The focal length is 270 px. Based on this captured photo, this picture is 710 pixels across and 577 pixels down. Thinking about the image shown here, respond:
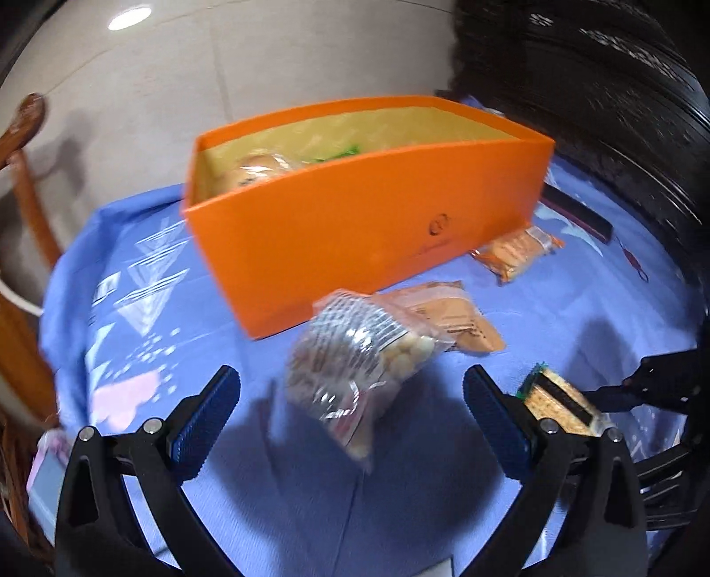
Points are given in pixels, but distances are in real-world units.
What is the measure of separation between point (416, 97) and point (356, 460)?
1.435 ft

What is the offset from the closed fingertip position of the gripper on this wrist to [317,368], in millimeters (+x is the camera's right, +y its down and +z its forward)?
(-16, 3, 1)

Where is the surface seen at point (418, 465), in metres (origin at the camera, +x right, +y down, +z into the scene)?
(0.039, 0.101, 0.132)

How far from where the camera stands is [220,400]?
3.43 inches

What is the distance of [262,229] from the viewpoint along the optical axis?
0.441 ft

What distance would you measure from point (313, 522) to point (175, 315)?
20.8 centimetres

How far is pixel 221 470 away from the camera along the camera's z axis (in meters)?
0.131

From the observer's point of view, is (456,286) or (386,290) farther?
(386,290)

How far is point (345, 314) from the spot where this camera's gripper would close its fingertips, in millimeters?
24

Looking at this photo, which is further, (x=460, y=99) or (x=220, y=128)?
(x=460, y=99)

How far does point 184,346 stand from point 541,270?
0.343 m

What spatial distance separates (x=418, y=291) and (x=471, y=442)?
0.106m

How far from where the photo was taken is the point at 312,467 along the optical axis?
0.135 m

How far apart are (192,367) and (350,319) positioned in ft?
0.467

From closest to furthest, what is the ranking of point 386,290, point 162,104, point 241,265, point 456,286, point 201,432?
point 201,432 < point 241,265 < point 456,286 < point 386,290 < point 162,104

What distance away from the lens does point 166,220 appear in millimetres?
342

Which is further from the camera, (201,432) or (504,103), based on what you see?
(504,103)

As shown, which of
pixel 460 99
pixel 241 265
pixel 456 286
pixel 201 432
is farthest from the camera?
pixel 460 99

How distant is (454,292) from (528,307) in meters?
0.093

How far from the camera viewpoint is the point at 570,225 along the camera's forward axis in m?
0.285

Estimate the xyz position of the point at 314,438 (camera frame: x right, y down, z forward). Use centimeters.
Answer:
(-2.2, 8.9, 14.8)

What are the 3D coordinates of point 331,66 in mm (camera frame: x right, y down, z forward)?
(-36, -410, 371)

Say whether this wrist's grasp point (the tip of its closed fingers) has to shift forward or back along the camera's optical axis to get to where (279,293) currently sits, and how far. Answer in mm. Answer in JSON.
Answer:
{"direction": "forward", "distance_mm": 41}

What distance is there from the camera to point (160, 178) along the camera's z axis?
1.182 ft

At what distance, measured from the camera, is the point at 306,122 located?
0.956ft

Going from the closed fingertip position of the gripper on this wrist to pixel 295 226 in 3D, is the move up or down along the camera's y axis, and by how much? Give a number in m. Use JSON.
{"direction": "up", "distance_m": 0.070}

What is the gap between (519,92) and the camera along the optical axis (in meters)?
0.400
